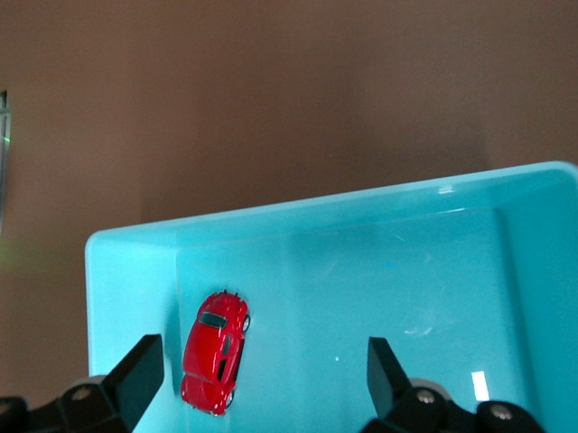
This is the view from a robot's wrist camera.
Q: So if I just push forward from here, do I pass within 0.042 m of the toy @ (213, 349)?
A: Nope
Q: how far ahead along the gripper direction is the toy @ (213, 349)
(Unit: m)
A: 0.091 m
